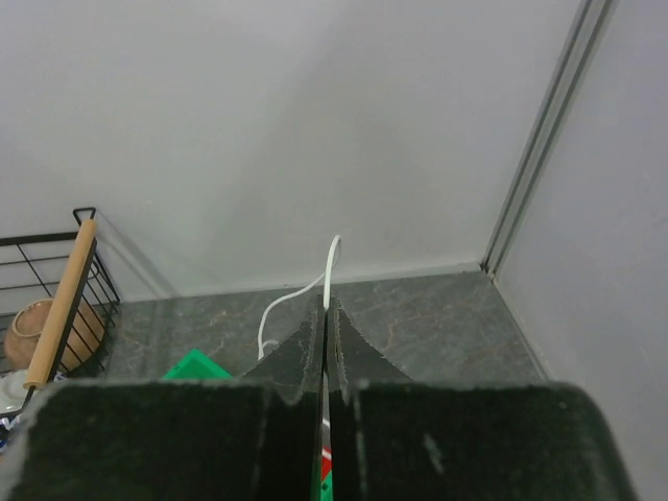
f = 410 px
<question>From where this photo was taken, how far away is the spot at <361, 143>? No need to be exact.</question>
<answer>I'd estimate 58 cm.</answer>
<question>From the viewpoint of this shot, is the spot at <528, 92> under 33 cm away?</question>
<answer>nope</answer>
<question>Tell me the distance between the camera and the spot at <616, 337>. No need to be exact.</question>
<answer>51 cm from the camera.</answer>
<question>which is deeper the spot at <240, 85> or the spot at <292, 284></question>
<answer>The spot at <292, 284>.</answer>
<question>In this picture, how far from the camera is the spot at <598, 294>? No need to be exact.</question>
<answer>Roughly 54 cm from the viewpoint.</answer>
